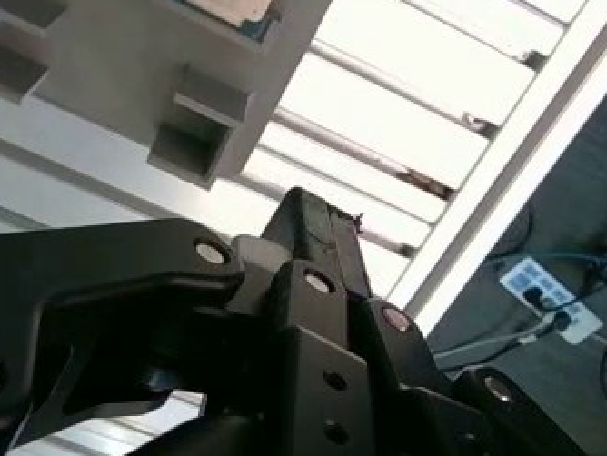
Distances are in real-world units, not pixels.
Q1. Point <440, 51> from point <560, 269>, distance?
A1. 110.7cm

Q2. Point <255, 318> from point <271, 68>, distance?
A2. 25.6cm

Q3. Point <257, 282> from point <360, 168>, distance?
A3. 26.8cm

